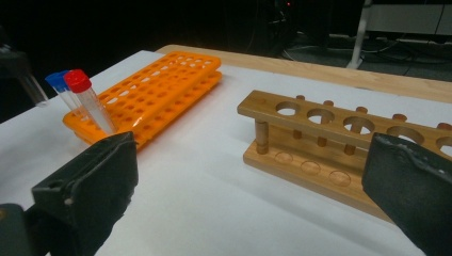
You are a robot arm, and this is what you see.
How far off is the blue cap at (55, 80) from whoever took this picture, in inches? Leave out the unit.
10.7
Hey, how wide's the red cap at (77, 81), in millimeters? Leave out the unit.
19
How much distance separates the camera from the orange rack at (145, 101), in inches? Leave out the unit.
13.1
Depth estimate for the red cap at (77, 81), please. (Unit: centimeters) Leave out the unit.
23.5
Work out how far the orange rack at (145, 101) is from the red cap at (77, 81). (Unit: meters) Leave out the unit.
0.104
